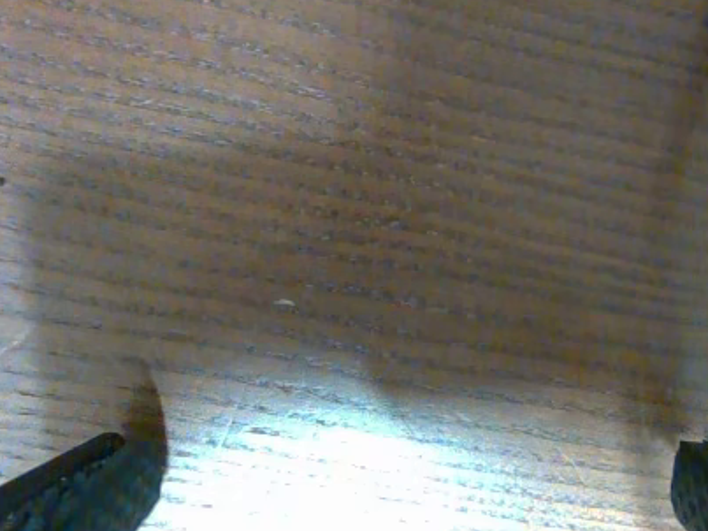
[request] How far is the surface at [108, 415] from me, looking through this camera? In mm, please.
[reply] It's 99 millimetres away.
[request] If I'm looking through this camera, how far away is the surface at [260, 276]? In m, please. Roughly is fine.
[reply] I'd say 0.09 metres.
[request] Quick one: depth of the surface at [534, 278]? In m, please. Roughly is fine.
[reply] Around 0.09 metres.
